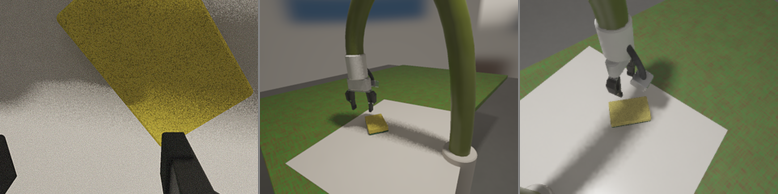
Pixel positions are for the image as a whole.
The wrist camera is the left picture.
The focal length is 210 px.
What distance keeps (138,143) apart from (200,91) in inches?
2.85

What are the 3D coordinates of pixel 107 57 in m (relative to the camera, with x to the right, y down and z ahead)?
(-0.013, -0.024, 0.131)

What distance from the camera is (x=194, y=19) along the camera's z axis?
0.121 m

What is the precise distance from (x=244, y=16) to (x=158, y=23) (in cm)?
6.4

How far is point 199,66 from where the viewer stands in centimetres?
13.1

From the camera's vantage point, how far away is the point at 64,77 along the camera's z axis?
162 millimetres

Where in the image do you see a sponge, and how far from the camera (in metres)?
[158, 56], 0.130 metres

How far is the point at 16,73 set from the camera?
0.531 feet

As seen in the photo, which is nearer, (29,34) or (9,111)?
(29,34)

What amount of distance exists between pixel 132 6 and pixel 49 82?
0.282ft

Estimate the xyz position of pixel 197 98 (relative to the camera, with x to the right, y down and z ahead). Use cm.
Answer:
(4.5, 0.1, 13.9)

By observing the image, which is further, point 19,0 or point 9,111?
point 9,111

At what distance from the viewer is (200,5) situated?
0.389 feet

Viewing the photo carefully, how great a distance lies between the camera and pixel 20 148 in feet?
0.613

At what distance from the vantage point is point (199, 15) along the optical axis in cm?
12.1

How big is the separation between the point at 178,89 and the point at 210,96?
2.1cm

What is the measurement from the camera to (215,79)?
0.134 metres
